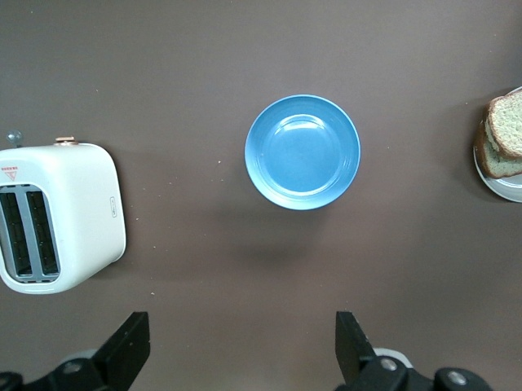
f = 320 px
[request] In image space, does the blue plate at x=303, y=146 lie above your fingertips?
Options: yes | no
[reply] yes
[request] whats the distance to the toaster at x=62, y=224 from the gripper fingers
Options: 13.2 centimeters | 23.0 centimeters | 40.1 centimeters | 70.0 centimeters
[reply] 40.1 centimeters
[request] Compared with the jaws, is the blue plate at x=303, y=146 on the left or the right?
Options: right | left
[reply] right
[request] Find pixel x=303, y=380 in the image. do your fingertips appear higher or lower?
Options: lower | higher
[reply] higher
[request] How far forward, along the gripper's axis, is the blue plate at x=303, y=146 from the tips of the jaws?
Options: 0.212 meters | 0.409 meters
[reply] 0.409 meters
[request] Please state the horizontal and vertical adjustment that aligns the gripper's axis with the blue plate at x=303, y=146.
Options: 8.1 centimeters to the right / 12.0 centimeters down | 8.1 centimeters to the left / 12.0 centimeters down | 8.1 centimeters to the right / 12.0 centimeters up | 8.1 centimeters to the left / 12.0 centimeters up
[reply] 8.1 centimeters to the right / 12.0 centimeters up
